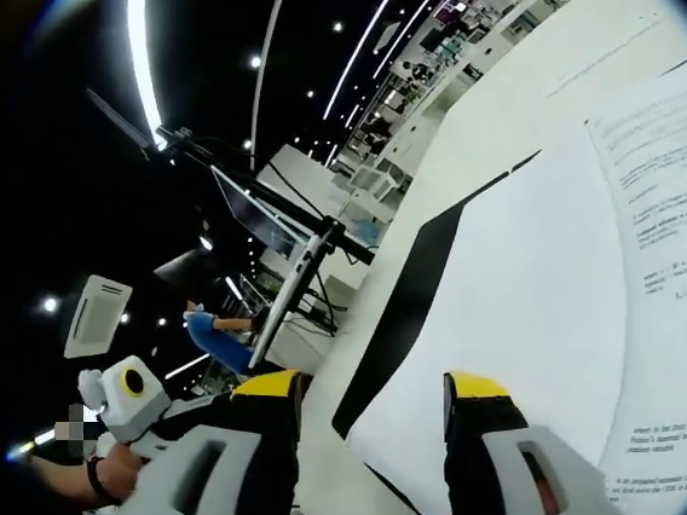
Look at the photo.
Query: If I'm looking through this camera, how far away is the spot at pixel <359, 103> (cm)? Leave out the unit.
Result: 499.5
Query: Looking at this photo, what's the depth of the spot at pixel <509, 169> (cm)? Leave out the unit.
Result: 23.0
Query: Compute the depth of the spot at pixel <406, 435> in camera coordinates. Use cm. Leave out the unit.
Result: 14.9
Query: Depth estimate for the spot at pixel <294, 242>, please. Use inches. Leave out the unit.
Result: 18.8
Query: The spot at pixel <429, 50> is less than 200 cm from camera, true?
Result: no
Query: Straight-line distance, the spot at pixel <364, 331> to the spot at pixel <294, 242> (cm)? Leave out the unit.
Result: 21.8
